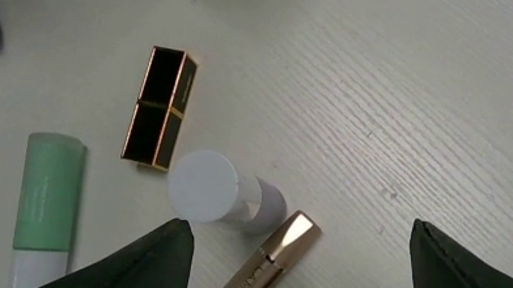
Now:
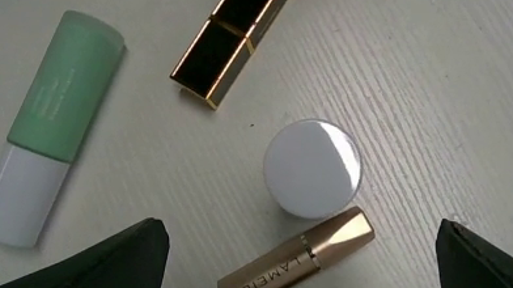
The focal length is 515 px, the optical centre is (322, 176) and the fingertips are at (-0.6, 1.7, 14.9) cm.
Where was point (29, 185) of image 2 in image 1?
[40, 277]
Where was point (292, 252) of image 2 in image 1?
[256, 263]
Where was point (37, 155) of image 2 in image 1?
[39, 252]
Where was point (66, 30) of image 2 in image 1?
[34, 149]
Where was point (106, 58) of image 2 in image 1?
[70, 160]
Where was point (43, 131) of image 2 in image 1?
[37, 232]
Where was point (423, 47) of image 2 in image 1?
[316, 65]
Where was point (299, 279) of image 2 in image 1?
[268, 284]
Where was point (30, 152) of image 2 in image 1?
[33, 251]
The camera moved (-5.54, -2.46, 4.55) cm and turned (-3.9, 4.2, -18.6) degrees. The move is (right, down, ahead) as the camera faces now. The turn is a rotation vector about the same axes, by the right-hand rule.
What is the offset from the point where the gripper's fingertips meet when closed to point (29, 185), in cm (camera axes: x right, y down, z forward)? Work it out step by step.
Same point in image 1: (40, 277)
Lens distortion: small
Corrected for the turn = (40, 277) rotated by (3.9, -4.2, 18.6) degrees = (-22, 141)
Shift in x = -22 - 29 = -51 px
Pixels from centre = -22 - 322 = -344 px
Depth = (focal length * move right - pixels from centre * move ahead) / shift = (515 * (-5.54) - (-344) * 4.55) / (-51) = (-2853.1 - (-1565.2)) / (-51) = -1287.9 / (-51) = 25.3 cm
Right of the camera = (x - centre x) * depth / focal length = (29 - 322) * 25.3 / 515 = -14.4 cm
Down from the camera = (y - centre y) * depth / focal length = (185 - 176) * 25.3 / 515 = 0.4 cm
From the fingertips = (right, down, depth) - fingertips = (-14.4, 0.4, 25.3) - (-0.6, 1.7, 14.9) = (-13.8, -1.3, 10.4) cm
Would the fingertips close on that exact spot? no
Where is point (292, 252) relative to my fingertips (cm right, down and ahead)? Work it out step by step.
Same point in image 1: (256, 263)
Lens distortion: small
Corrected for the turn = (256, 263) rotated by (3.9, -4.2, 18.6) degrees = (200, 197)
Shift in x = 200 - 292 = -92 px
Pixels from centre = 200 - 322 = -122 px
Depth = (focal length * move right - pixels from centre * move ahead) / shift = (515 * (-5.54) - (-122) * 4.55) / (-92) = (-2853.1 - (-555.1)) / (-92) = -2298 / (-92) = 25.0 cm
Right of the camera = (x - centre x) * depth / focal length = (292 - 322) * 25.0 / 515 = -1.5 cm
Down from the camera = (y - centre y) * depth / focal length = (252 - 176) * 25.0 / 515 = 3.7 cm
From the fingertips = (right, down, depth) - fingertips = (-1.5, 3.7, 25.0) - (-0.6, 1.7, 14.9) = (-0.9, 2.0, 10.1) cm
Would the fingertips close on that exact spot? no
